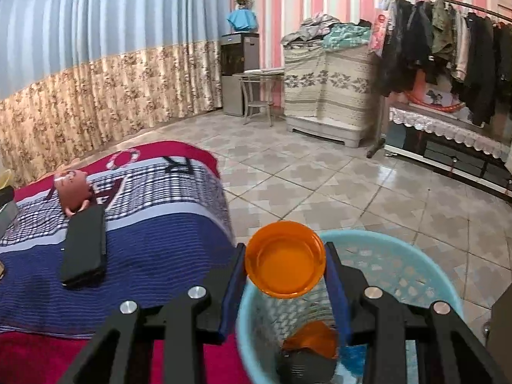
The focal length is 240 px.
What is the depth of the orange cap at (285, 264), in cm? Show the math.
Actual span ≈ 3.8 cm
Endpoints: (285, 220), (285, 299)
Span in pixels = 299 - 220 = 79 px
Depth = focal length × actual span / span in pixels = 240 × 3.8 / 79 = 11.5 cm
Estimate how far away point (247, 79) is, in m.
2.39
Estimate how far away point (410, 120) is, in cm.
152.5
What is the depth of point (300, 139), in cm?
202.5
